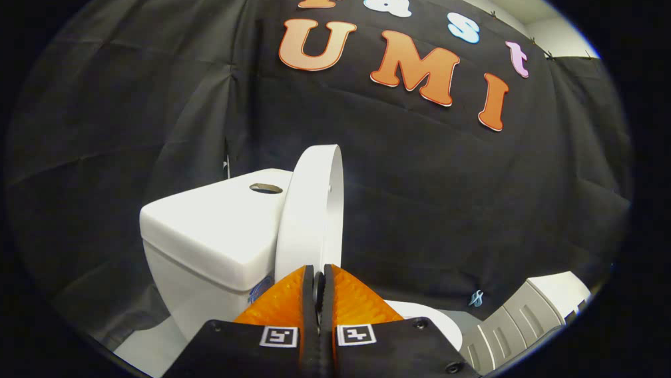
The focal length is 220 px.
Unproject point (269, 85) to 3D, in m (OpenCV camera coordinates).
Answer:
(-0.325, -0.605, 0.955)

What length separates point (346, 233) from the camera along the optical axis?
1.09m

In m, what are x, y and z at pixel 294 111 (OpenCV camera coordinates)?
(-0.194, -0.428, 0.980)

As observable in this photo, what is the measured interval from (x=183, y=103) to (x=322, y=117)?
0.66m

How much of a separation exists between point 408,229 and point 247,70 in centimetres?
127.8

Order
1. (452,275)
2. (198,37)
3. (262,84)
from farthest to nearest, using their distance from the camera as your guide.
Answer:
(452,275)
(262,84)
(198,37)

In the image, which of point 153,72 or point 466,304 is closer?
point 153,72

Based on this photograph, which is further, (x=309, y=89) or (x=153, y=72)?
(x=309, y=89)

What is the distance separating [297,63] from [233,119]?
0.47 meters

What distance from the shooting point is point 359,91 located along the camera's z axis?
0.91 meters

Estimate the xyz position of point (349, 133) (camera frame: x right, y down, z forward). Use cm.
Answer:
(6.8, -29.3, 97.0)

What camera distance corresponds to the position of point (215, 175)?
1.03m

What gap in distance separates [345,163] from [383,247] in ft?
1.74

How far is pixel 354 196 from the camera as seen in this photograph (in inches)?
40.83

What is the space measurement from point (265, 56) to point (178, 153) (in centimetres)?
73.0

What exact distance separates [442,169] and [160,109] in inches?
51.12

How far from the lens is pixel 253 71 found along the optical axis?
3.116 ft

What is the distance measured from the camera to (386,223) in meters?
1.05

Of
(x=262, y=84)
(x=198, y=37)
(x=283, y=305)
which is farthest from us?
(x=262, y=84)

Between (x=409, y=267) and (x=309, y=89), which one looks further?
(x=409, y=267)

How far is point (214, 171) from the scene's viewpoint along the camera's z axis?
1.01 metres

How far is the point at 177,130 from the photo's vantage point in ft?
2.43

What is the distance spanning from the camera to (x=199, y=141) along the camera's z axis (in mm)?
877
